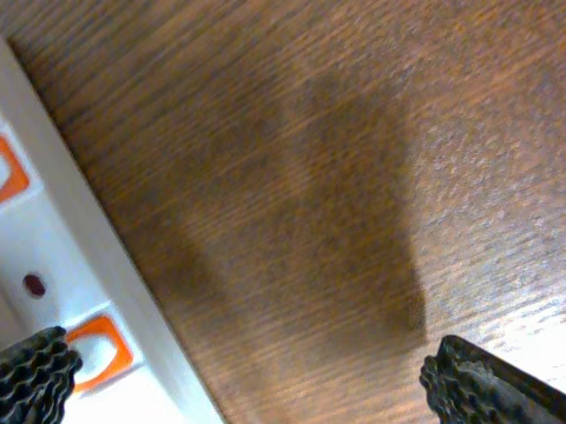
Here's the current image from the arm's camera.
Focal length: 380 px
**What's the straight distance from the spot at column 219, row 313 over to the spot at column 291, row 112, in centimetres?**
6.4cm

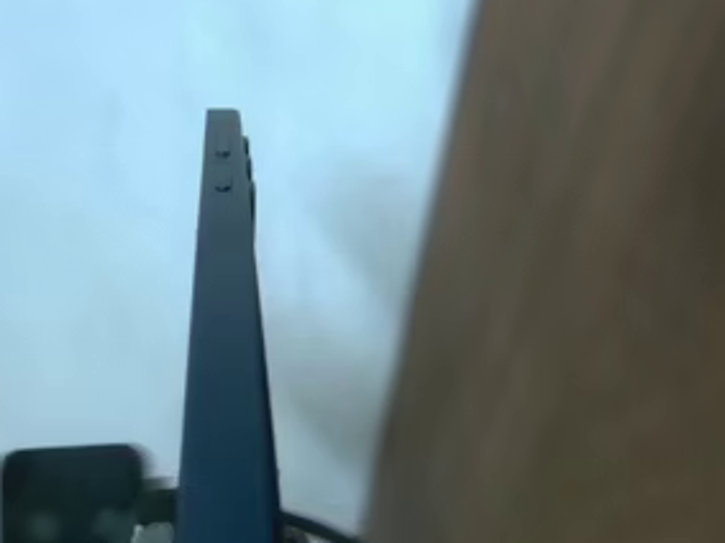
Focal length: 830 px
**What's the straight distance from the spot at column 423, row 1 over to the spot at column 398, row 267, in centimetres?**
20.7cm

